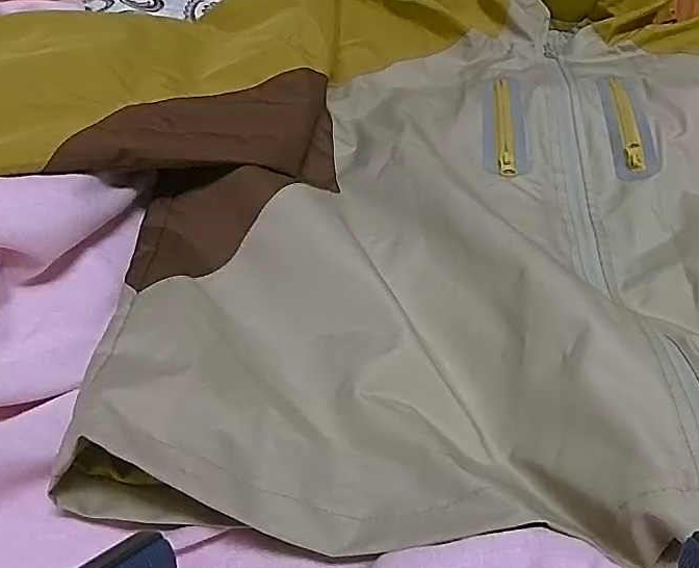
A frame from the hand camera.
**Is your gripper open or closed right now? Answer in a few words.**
It is open.

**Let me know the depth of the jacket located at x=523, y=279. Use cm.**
34.9

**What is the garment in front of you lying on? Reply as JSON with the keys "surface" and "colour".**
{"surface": "fabric sheet", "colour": "pink"}

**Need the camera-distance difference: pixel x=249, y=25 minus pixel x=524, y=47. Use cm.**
-11.1

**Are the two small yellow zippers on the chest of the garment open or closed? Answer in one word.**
Closed

